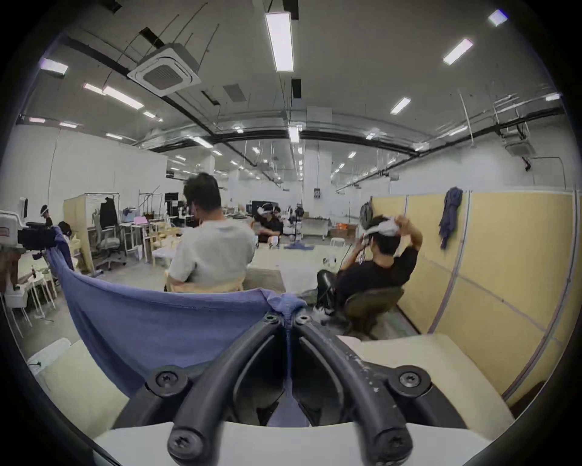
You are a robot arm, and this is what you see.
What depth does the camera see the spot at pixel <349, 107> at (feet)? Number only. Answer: 17.4
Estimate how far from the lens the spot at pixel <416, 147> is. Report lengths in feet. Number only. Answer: 18.2
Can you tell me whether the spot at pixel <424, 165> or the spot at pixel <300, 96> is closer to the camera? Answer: spot at pixel <300, 96>
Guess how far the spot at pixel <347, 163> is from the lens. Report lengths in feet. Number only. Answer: 24.6
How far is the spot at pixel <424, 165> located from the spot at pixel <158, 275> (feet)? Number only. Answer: 33.3
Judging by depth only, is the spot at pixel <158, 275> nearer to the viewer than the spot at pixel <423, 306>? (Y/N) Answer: N
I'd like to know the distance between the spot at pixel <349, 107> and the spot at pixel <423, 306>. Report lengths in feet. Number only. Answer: 23.0
